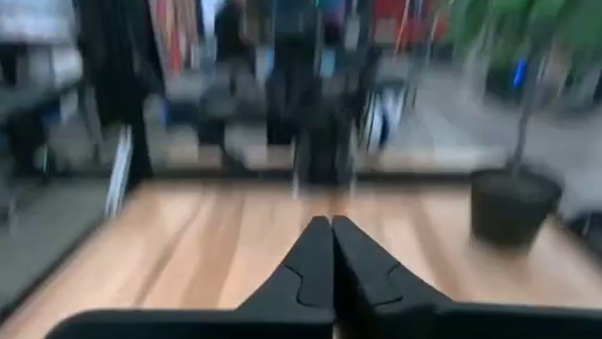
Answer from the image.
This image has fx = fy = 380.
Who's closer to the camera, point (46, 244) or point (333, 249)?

Point (333, 249)

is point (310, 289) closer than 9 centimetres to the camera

Yes

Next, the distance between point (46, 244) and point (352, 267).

65.7 centimetres

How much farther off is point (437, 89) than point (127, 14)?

353.4 centimetres

